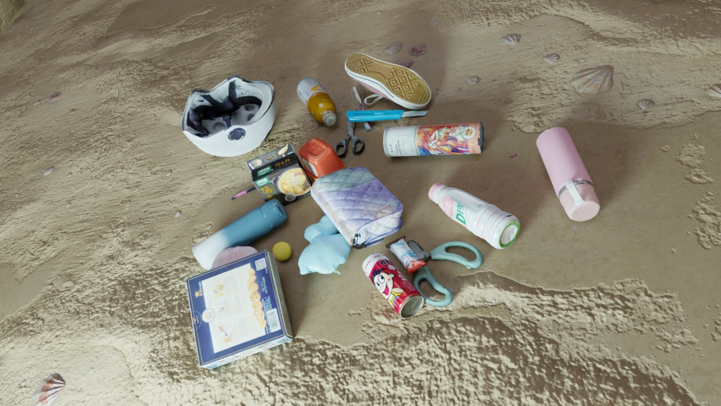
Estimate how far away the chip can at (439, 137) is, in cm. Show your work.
Opposite edges: (382, 141), (484, 138)
Physical size across the view ≈ 22.5 cm
Size in the image = √((484 − 382)² + (141 − 138)²) = 102 px
Focal length ≈ 520 px
Depth = focal length × physical size / size in the image = 520 × 22.5 / 102 = 114.7 cm
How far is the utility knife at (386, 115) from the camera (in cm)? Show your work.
Opposite edges: (346, 115), (426, 114)
Physical size across the view ≈ 19.9 cm
Size in the image = √((426 − 346)² + (115 − 114)²) = 80 px
Depth = focal length × physical size / size in the image = 520 × 19.9 / 80 = 129.3 cm
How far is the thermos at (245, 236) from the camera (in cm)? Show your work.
Opposite edges: (197, 261), (284, 206)
Physical size across the view ≈ 23.1 cm
Size in the image = √((284 − 197)² + (261 − 206)²) = 103 px
Depth = focal length × physical size / size in the image = 520 × 23.1 / 103 = 116.6 cm
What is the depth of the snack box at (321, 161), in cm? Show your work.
Opposite edges: (311, 138), (328, 174)
Physical size across the view ≈ 9.3 cm
Size in the image = √((328 − 311)² + (174 − 138)²) = 40 px
Depth = focal length × physical size / size in the image = 520 × 9.3 / 40 = 120.9 cm
